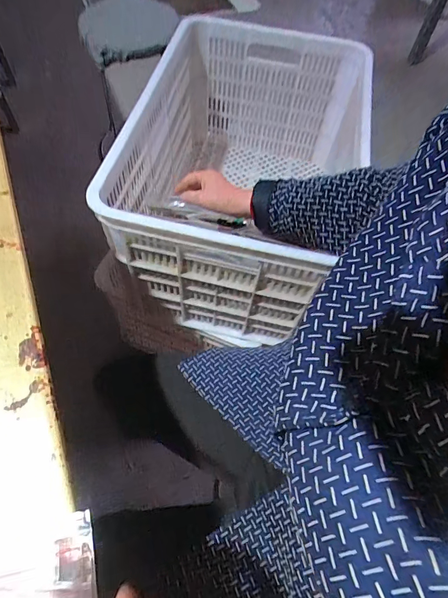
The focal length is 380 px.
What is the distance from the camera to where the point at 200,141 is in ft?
3.46

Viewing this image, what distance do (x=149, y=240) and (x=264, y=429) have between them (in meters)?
0.33

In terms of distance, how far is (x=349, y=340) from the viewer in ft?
0.84

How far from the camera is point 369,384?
207 mm

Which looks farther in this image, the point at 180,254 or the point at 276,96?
the point at 276,96

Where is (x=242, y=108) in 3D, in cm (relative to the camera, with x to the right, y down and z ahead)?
(4.8, -49.9, 98.8)

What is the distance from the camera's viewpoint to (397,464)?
0.617ft

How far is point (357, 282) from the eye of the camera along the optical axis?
0.28 m

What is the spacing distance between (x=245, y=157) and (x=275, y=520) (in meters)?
0.92

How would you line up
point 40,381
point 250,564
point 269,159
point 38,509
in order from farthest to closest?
point 269,159, point 250,564, point 40,381, point 38,509

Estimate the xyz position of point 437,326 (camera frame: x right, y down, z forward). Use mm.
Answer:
(114, 15, 201)

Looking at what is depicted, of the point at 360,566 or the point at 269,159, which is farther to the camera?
the point at 269,159

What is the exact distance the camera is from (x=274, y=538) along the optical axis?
38.2cm

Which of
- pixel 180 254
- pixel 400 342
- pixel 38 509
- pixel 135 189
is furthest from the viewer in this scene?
pixel 135 189

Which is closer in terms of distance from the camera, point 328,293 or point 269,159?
point 328,293

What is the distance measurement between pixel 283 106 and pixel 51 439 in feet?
3.04

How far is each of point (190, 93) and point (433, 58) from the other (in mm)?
1513

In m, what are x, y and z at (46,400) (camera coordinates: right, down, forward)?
(-0.149, 0.085, 0.316)

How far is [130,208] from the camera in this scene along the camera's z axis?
72.3 centimetres

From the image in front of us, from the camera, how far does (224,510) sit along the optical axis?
0.52 metres

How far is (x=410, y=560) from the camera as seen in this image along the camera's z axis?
0.522 feet

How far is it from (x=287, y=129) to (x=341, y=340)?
883 mm
